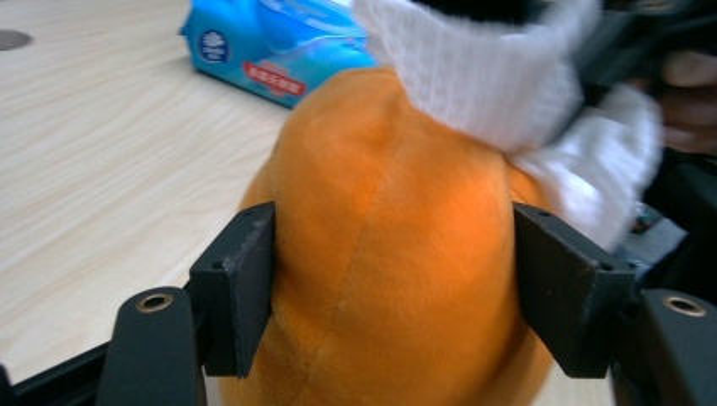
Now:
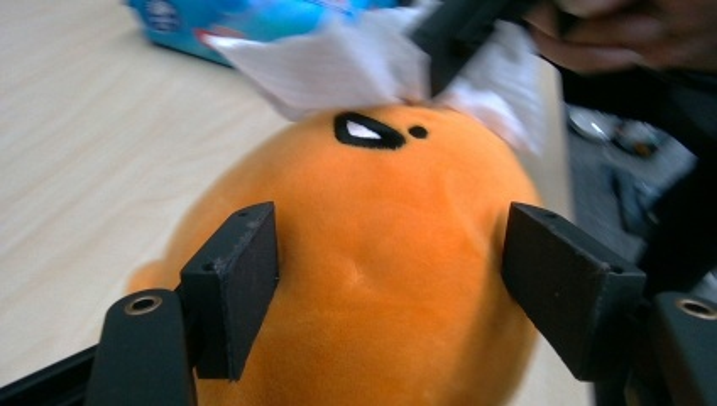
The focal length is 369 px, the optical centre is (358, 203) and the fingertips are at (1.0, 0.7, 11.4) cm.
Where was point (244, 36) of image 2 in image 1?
[290, 73]
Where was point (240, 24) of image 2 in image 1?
[287, 61]
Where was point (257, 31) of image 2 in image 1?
[303, 69]
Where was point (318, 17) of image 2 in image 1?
[362, 62]
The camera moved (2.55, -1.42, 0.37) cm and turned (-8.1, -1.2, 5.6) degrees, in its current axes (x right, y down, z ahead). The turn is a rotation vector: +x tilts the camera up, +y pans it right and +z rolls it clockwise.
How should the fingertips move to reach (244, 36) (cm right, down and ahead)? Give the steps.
Same point in image 1: (290, 73)
Lens distortion: small
Corrected for the turn = (290, 73) rotated by (8.1, 1.2, -5.6) degrees = (278, 19)
Disparity in x = 278 - 244 = 34 px
Pixels from centre = 278 - 358 = -80 px
Depth = (focal length * move right - pixels from centre * move ahead) / disparity = (369 * 2.55 - (-80) * 0.37) / 34 = (940.95 - (-29.6)) / 34 = 970.55 / 34 = 28.5 cm
Right of the camera: about -8.9 cm
Down from the camera: about -13.1 cm
Offset = (right, down, depth) - fingertips = (-8.9, -13.1, 28.5) - (1.0, 0.7, 11.4) = (-9.9, -13.8, 17.1) cm
Between the fingers? no
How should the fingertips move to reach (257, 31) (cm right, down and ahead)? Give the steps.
Same point in image 1: (303, 69)
Lens distortion: small
Corrected for the turn = (303, 69) rotated by (8.1, 1.2, -5.6) degrees = (291, 13)
Disparity in x = 291 - 257 = 34 px
Pixels from centre = 291 - 358 = -67 px
Depth = (focal length * move right - pixels from centre * move ahead) / disparity = (369 * 2.55 - (-67) * 0.37) / 34 = (940.95 - (-24.79)) / 34 = 965.74 / 34 = 28.4 cm
Right of the camera: about -7.8 cm
Down from the camera: about -13.4 cm
Offset = (right, down, depth) - fingertips = (-7.8, -13.4, 28.4) - (1.0, 0.7, 11.4) = (-8.8, -14.1, 17.0) cm
Between the fingers? no
